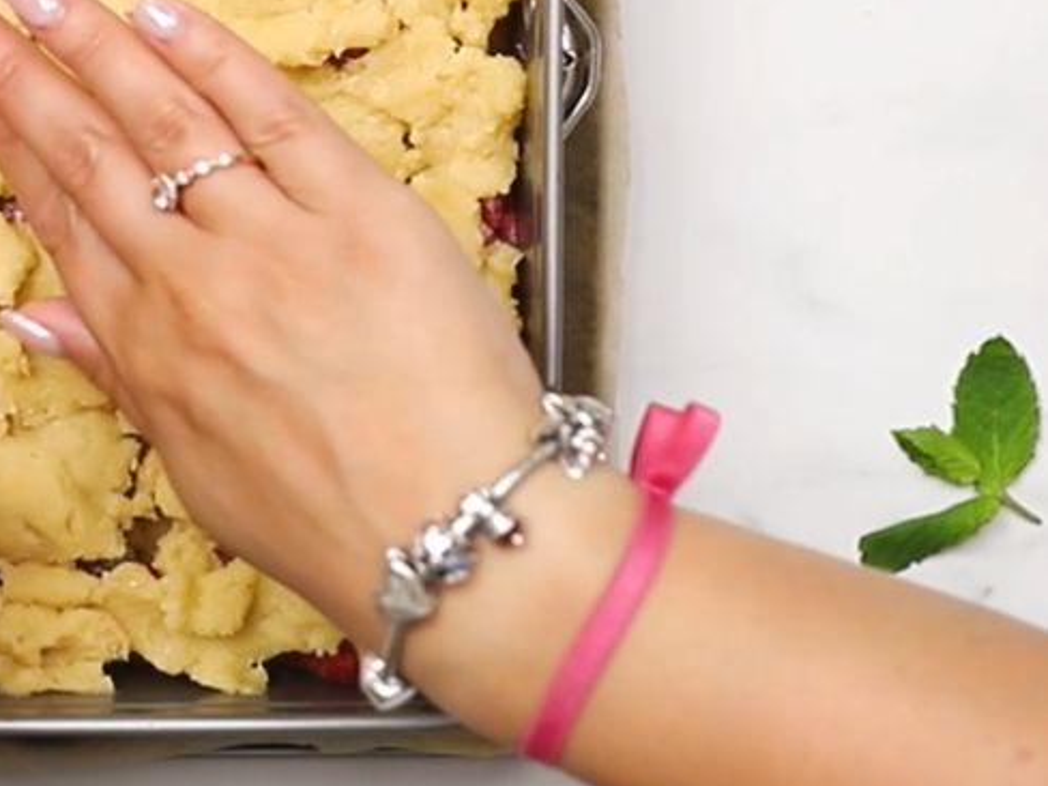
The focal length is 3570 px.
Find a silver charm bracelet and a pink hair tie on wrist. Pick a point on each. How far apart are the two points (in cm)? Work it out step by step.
Silver charm bracelet: pixel (464, 537), depth ≈ 66.1 cm
Pink hair tie on wrist: pixel (634, 570), depth ≈ 65.5 cm
Offset in the image plane ≈ 3.1 cm
Depth offset = 66.1 - 65.5 = 0.6 cm
Total distance = √(offset in the image plane² + depth offset²) = √(3.1² + 0.6²) = 3.2 cm
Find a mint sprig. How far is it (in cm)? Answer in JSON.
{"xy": [967, 458], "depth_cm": 83.7}
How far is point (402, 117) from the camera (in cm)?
78.1
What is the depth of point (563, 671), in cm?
65.6
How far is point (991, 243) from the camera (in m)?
0.84
